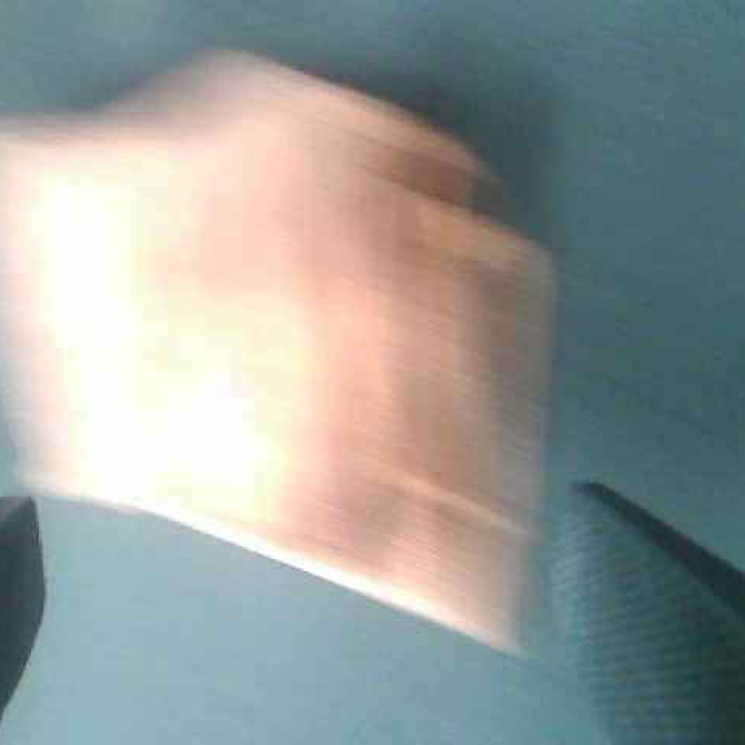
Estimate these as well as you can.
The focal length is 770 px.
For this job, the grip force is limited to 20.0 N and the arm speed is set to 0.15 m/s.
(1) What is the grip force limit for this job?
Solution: 20.0 N
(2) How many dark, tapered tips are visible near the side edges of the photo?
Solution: Two dark, tapered tips are visible.
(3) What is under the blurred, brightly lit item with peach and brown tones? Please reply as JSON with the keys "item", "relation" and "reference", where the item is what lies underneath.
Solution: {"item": "teal surface", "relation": "under", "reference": "blurred peach and brown item"}
(4) Is the fingertip distance to the spot at 261,340 shorter than 6 cm?
Solution: no
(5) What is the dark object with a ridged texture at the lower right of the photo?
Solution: It is a finger of the gripper.
